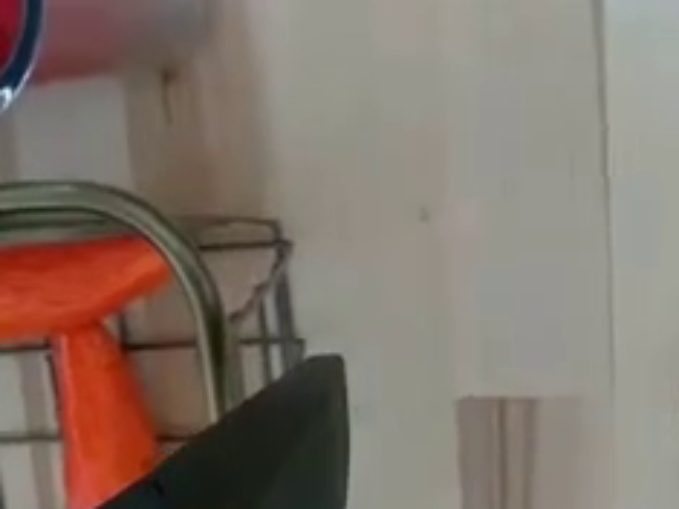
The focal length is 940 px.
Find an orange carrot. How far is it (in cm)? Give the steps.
Position in the image: (111, 441)
Edges: (63, 425), (149, 417)
Span in the image = √((149 - 63)² + (425 - 417)²) = 86 px
Physical span ≈ 2.3 cm
Depth = focal length × physical span / span in the image = 940 × 2.3 / 86 = 25.1 cm
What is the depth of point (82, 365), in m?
0.252
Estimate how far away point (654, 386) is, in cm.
25.0
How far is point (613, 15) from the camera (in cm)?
23.8
